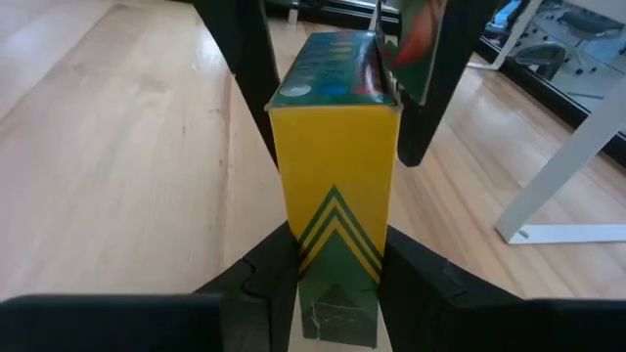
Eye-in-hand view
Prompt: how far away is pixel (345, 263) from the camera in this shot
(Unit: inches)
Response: The distance from the camera to pixel (345, 263) is 3.5 in.

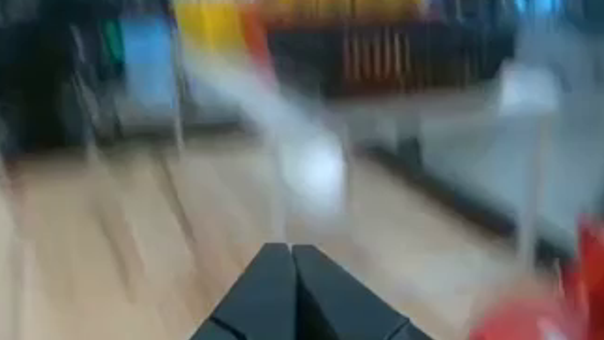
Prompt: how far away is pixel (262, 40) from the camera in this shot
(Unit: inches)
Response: The distance from the camera to pixel (262, 40) is 19.6 in.

